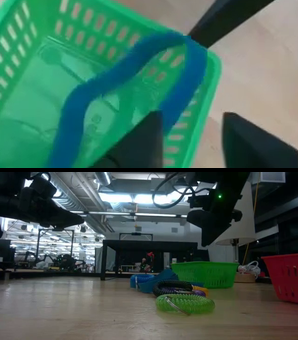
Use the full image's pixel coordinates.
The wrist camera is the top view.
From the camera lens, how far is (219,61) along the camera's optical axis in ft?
0.590

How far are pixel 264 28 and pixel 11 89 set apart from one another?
19.7cm

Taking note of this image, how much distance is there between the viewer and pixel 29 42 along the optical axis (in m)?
0.192

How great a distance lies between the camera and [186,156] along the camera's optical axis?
16.1 centimetres

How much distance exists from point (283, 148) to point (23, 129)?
0.519ft

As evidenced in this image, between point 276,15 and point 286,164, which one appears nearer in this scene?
point 286,164

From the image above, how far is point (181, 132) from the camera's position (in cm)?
17.4

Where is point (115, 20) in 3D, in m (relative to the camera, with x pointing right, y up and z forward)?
(-0.018, 0.034, 0.177)

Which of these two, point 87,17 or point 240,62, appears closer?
point 87,17

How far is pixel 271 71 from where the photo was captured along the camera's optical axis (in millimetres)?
261

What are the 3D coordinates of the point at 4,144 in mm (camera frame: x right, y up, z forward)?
(-81, -34, 191)

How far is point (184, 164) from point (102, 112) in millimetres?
73

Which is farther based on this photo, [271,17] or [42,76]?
[271,17]

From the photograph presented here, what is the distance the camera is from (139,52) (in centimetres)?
19.0

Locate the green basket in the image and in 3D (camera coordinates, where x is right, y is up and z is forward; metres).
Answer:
[39, 107], at (-0.065, -0.014, 0.201)

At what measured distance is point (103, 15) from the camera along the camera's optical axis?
176 mm

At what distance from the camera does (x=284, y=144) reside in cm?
7.9

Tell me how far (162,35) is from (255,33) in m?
0.123
